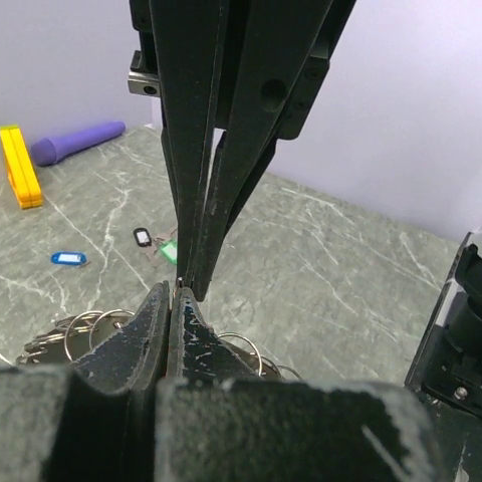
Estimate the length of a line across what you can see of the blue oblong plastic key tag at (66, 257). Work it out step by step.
Physical size ≈ 4.8 cm
Endpoints: (51, 257), (85, 259)
Apparent size = √((85 - 51)² + (259 - 257)²) = 34 px
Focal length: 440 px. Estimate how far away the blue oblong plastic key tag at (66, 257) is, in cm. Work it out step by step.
Depth = focal length × physical size / apparent size = 440 × 4.8 / 34 = 62.1 cm
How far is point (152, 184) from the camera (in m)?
0.794
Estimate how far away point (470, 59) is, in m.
0.611
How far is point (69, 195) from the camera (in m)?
0.744
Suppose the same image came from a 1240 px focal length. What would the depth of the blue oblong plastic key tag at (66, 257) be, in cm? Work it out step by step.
Depth = focal length × physical size / apparent size = 1240 × 4.8 / 34 = 175.1 cm
